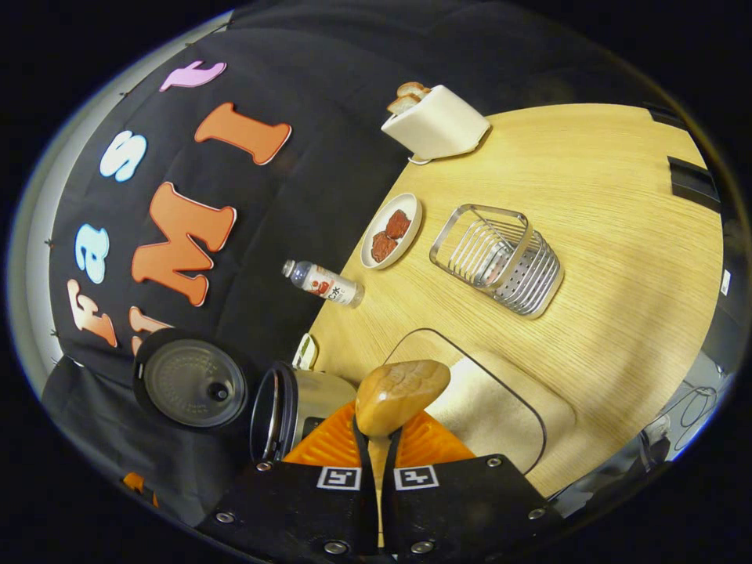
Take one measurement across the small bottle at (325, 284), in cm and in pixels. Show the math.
Actual size ~ 19.9 cm
Opposite edges: (283, 265), (361, 300)
Size in the image = sqrt((361 - 283)**2 + (300 - 265)**2) = 85 px
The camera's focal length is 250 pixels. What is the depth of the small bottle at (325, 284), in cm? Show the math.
Depth = focal length * actual size / size in the image = 250 * 19.9 / 85 = 58.5 cm
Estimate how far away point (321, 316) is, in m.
0.823
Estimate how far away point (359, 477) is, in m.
0.062
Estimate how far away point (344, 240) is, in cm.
79.4
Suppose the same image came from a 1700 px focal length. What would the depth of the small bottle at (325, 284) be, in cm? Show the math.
Depth = focal length * actual size / size in the image = 1700 * 19.9 / 85 = 398.0 cm
